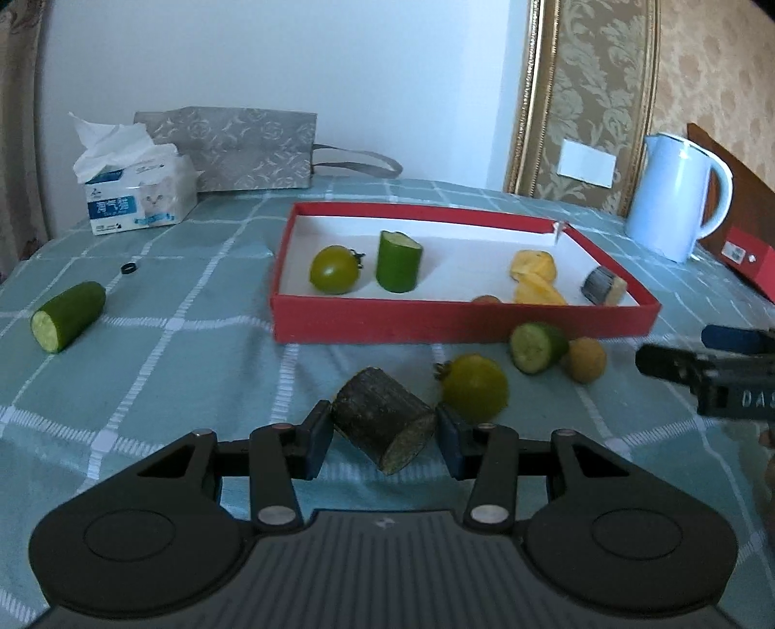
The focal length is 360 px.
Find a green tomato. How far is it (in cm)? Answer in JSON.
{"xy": [334, 269], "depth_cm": 24.7}
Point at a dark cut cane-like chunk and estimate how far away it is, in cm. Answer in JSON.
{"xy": [382, 418], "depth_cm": 13.0}
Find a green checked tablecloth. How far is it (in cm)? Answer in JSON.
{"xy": [169, 348], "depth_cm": 19.9}
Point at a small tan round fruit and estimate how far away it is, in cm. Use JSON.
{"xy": [587, 360], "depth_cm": 20.0}
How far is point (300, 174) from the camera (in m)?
0.48
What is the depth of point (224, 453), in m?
0.09
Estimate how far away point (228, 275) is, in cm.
27.8
